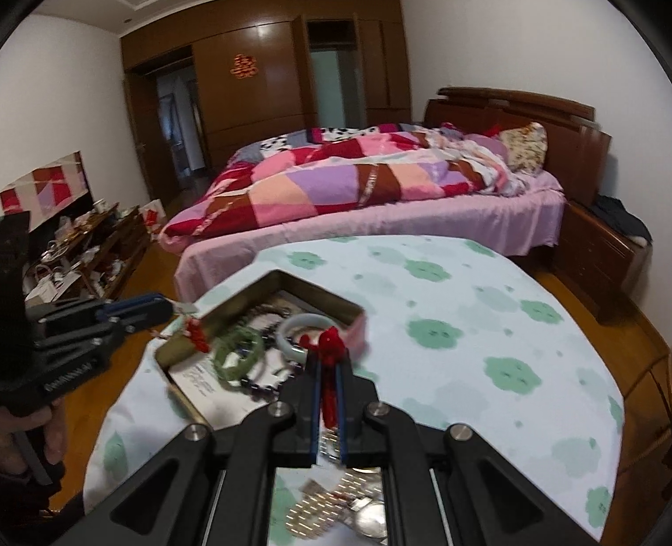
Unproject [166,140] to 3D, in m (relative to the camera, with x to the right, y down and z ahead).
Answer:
(-2.476, -2.017, 3.075)

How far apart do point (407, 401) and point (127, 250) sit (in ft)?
7.310

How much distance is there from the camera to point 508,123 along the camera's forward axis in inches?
55.20

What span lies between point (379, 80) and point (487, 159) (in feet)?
7.834

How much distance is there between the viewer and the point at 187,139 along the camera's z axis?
388.9 centimetres

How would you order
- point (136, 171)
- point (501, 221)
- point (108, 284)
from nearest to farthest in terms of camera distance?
point (501, 221), point (108, 284), point (136, 171)

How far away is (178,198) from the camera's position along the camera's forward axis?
3.326 meters

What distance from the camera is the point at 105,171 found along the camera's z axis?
5.771ft

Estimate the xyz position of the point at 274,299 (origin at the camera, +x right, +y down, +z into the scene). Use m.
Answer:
(-0.083, 0.036, 0.358)

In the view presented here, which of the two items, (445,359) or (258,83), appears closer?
(445,359)

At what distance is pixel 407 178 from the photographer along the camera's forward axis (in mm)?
1019

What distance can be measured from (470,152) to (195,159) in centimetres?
462.5

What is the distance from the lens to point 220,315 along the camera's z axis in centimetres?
29.9

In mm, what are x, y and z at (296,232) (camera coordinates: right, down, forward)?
(-132, -138, 899)

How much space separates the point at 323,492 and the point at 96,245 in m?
2.085

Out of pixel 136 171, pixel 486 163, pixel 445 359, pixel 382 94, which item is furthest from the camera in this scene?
pixel 382 94

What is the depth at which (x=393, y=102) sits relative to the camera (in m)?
2.911

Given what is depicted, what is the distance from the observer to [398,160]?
111.0 cm

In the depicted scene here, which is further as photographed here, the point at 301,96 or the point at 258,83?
the point at 301,96

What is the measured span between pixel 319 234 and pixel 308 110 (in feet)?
8.386

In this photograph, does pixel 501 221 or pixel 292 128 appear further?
pixel 292 128

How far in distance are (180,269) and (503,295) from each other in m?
0.949

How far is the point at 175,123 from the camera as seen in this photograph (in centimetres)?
346.2
